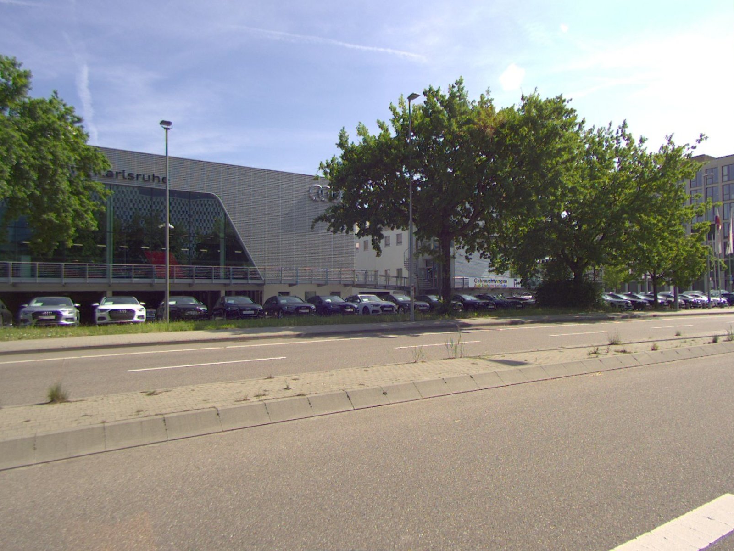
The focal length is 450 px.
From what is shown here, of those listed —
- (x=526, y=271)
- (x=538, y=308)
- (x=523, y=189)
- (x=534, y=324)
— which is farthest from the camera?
(x=526, y=271)

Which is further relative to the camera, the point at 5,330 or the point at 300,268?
the point at 300,268

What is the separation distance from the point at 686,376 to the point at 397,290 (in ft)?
150

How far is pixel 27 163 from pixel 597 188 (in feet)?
90.1

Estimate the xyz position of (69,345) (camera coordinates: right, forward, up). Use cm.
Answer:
(-817, 1217, -185)

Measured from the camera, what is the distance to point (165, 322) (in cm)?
1642

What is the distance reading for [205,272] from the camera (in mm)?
33841

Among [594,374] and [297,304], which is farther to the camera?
[297,304]

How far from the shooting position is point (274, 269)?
126 ft

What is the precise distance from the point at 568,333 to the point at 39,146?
16.7 meters

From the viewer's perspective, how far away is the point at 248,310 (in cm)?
2106

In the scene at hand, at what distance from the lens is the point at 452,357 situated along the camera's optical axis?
24.8 ft

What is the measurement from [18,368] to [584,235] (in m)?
31.1

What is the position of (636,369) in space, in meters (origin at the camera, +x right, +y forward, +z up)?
(4.45, 7.58, -1.49)

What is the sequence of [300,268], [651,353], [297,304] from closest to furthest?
[651,353] → [297,304] → [300,268]

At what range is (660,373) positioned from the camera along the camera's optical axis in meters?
7.23

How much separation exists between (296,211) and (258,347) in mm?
29522

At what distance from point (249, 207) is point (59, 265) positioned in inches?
557

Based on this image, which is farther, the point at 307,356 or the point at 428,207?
the point at 428,207

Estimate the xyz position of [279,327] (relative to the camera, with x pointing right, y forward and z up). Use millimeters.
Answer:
(-3189, 16268, -1800)

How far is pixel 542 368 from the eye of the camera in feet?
23.1

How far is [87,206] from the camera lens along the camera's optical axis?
15229 millimetres

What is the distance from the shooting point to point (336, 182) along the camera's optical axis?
23.3 m
